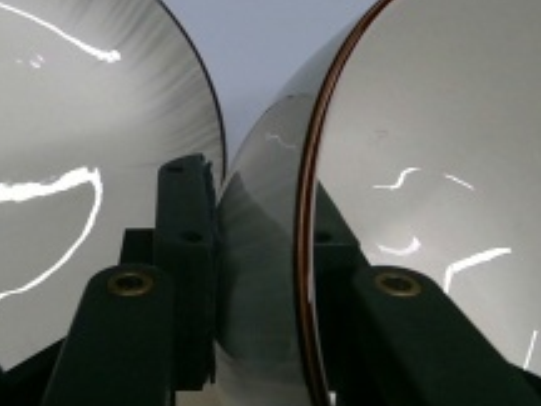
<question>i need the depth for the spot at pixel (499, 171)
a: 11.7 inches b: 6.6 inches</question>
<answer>b</answer>
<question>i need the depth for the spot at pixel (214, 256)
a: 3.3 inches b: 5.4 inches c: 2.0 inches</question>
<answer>a</answer>
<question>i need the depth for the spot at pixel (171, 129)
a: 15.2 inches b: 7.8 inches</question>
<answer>b</answer>
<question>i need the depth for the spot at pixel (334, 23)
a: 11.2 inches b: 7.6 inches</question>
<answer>a</answer>
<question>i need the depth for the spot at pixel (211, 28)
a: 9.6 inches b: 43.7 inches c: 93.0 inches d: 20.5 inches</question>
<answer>a</answer>
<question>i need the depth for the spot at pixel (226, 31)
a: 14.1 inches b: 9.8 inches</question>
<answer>b</answer>
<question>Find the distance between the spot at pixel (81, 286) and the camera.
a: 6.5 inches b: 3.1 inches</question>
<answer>a</answer>
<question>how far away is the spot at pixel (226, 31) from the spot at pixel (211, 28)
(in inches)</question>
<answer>0.3 inches.</answer>
